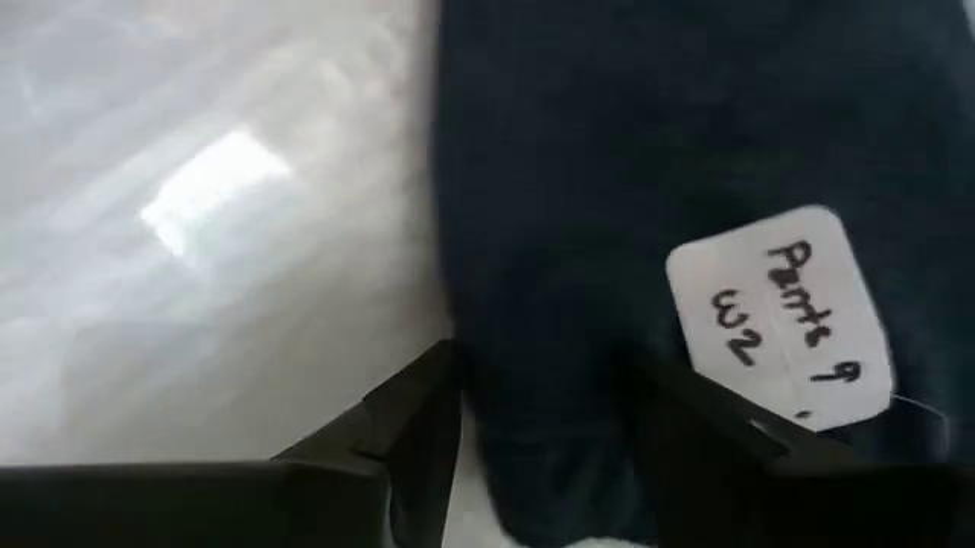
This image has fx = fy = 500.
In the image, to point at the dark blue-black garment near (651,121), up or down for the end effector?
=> Up
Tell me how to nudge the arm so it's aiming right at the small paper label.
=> Right 4.4 cm; up 1.8 cm
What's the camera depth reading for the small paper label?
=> 10.6 cm
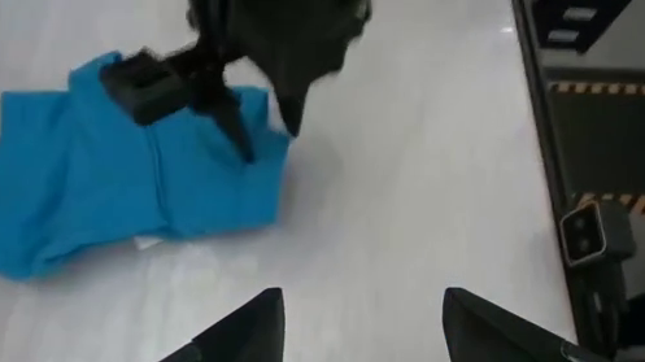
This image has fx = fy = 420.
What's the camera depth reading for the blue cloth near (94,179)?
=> 34.2 cm
